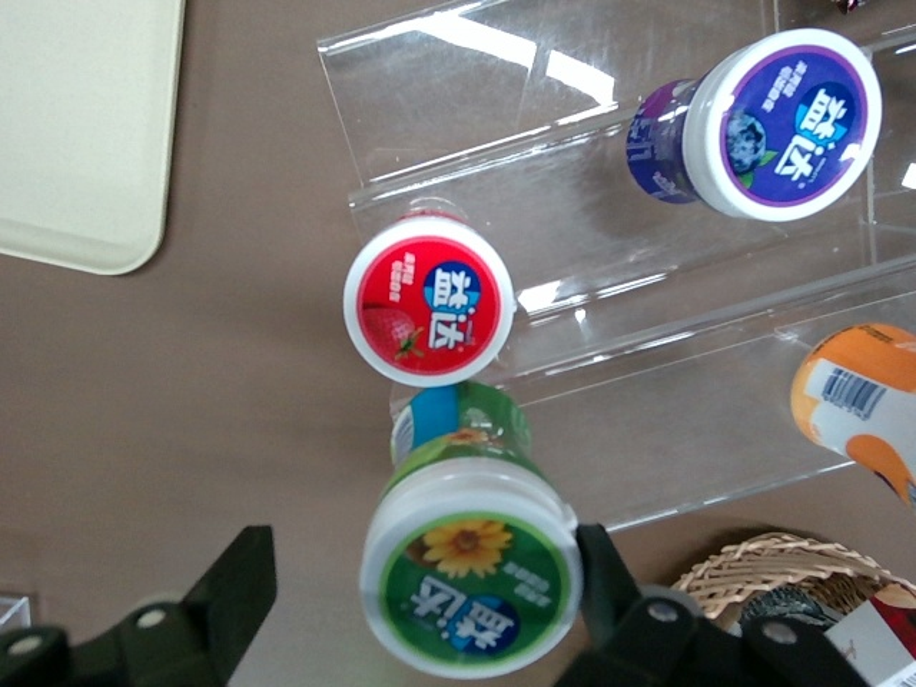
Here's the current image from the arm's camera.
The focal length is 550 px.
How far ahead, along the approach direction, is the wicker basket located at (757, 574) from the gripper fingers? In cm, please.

18.4 cm

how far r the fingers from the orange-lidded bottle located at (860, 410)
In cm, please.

14.3 cm

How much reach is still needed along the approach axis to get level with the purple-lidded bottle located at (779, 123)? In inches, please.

0.9 in

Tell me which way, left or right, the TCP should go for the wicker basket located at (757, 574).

right

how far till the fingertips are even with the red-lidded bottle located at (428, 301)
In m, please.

0.026 m

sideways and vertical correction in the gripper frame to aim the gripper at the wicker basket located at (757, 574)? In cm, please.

19.7 cm right, 11.9 cm down

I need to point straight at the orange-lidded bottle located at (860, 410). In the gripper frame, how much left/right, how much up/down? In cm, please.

13.8 cm right, 2.9 cm up

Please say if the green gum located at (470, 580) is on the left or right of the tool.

right

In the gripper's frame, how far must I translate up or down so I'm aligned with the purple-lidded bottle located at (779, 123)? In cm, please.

11.7 cm up

